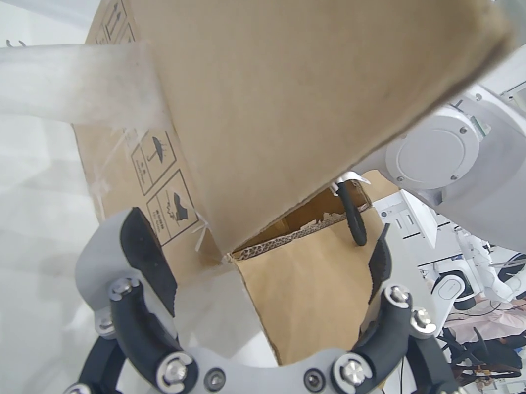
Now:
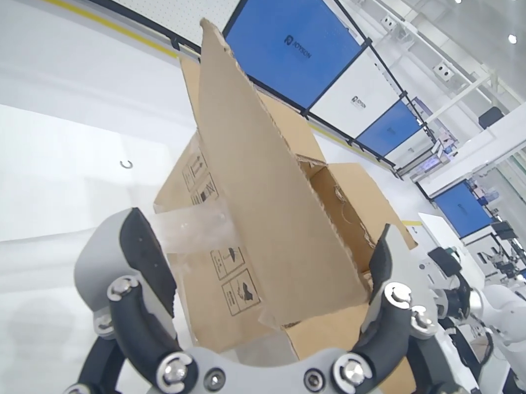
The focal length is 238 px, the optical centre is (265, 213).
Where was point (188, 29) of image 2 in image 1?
out of view
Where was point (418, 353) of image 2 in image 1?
on the gripper
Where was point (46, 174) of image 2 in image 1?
out of view
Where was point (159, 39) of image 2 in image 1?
out of view
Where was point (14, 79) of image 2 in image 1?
out of view
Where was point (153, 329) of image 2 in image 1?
on the gripper
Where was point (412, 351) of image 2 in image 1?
on the gripper
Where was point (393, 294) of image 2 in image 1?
on the gripper
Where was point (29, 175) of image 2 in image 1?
out of view
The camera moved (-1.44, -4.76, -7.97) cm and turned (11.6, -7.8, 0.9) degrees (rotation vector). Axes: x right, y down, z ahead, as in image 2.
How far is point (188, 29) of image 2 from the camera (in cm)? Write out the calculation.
Same point in image 1: out of view, so can't triangulate
Depth by eye ~ 191.0 cm
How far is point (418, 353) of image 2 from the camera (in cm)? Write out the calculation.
Same point in image 1: it moves with the camera, so can't triangulate
Depth by eye ~ 7.5 cm
